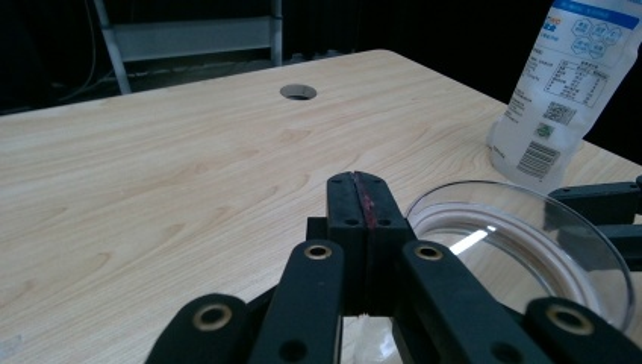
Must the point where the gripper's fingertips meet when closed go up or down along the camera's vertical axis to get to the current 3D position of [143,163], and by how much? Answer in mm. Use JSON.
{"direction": "up", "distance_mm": 25}

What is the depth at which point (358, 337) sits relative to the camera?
0.194 metres

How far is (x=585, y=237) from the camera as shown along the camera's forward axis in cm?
11.7

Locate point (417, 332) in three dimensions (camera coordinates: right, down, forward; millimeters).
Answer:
(20, 31, 68)

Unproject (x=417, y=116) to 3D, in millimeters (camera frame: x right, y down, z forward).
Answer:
(122, -85, 420)

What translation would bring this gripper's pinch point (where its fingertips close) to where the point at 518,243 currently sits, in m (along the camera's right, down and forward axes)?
(0.070, 0.017, 0.018)

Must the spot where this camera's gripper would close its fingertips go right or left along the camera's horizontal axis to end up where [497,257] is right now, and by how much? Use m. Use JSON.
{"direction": "right", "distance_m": 0.062}

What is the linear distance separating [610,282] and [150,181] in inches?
11.84

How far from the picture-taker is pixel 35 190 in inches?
10.32

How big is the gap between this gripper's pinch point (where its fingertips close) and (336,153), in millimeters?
229

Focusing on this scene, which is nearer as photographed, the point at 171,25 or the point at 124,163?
the point at 124,163

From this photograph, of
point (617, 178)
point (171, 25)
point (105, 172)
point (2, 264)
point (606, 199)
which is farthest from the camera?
point (171, 25)

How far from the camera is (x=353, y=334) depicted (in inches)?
7.77

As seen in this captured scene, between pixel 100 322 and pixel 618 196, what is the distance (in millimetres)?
302

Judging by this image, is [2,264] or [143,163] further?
[143,163]

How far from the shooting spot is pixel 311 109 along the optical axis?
1.328ft

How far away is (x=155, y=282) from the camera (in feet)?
0.693

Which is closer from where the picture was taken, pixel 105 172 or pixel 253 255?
pixel 253 255

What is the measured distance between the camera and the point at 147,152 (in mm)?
312

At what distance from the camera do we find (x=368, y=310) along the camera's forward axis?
8.2cm

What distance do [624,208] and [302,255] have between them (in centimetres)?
20.7

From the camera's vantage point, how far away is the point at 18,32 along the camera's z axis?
1.068 metres

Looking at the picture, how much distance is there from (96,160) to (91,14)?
4.481 feet

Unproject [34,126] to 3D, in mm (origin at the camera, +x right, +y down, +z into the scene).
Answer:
(-286, -56, 325)

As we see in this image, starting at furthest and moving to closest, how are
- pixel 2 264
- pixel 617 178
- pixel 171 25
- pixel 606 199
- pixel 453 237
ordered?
pixel 171 25 → pixel 617 178 → pixel 2 264 → pixel 606 199 → pixel 453 237

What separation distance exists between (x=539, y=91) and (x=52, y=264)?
40.0 centimetres

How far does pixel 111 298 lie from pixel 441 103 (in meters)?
0.429
